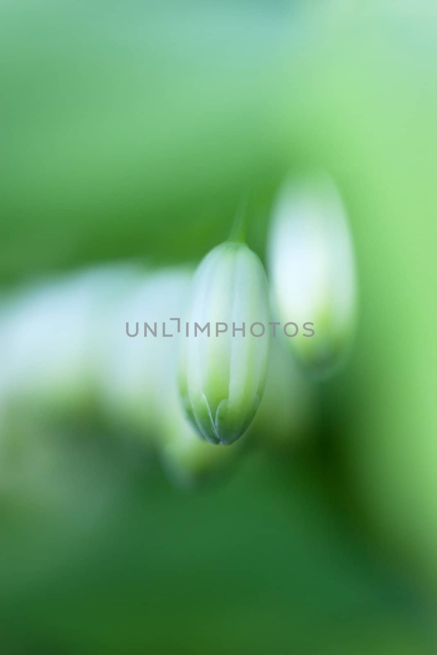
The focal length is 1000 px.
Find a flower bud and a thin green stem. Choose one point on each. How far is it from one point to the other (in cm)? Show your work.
Flower bud: at (227, 344), depth ≈ 8.4 cm
Thin green stem: at (240, 222), depth ≈ 9.2 cm
Gap across the image ≈ 1.1 cm
Depth gap = 9.2 - 8.4 = 0.8 cm
Distance = √(gap across the image² + depth gap²) = √(1.1² + 0.8²) = 1.4 cm
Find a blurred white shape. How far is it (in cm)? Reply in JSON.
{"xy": [313, 270], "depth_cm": 8.8}
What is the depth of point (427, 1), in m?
0.09
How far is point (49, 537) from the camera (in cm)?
12.2
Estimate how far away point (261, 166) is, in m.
0.10
